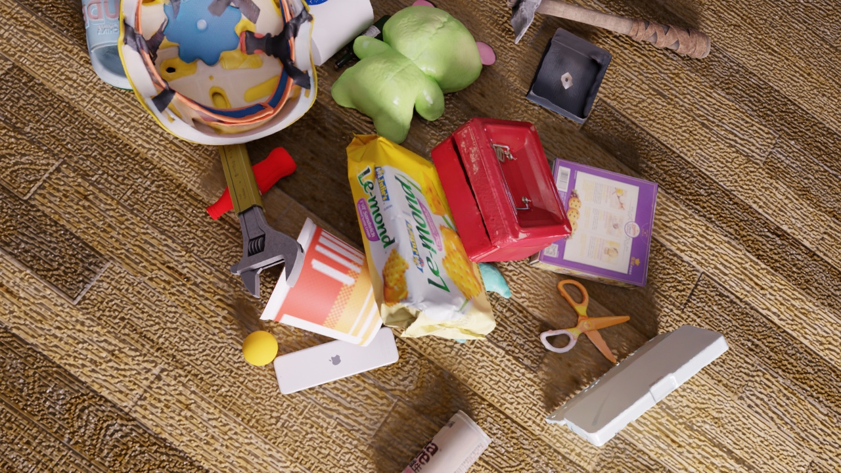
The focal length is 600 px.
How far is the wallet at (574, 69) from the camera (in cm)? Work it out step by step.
Edge pixels: (585, 40), (554, 111)
True size ≈ 10.9 cm
Apparent size = √((585 - 554)² + (111 - 40)²) = 77 px
Depth = focal length · true size / apparent size = 600 · 10.9 / 77 = 84.9 cm
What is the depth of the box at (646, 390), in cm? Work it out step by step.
Edge pixels: (573, 432), (709, 330)
True size ≈ 20.1 cm
Apparent size = √((709 - 573)² + (432 - 330)²) = 170 px
Depth = focal length · true size / apparent size = 600 · 20.1 / 170 = 70.9 cm
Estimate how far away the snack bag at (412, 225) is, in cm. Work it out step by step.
Edge pixels: (376, 135), (446, 338)
True size ≈ 24.4 cm
Apparent size = √((446 - 376)² + (338 - 135)²) = 215 px
Depth = focal length · true size / apparent size = 600 · 24.4 / 215 = 68.1 cm
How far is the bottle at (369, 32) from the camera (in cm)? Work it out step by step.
Edge pixels: (336, 60), (387, 19)
True size ≈ 8.7 cm
Apparent size = √((387 - 336)² + (60 - 19)²) = 65 px
Depth = focal length · true size / apparent size = 600 · 8.7 / 65 = 80.3 cm
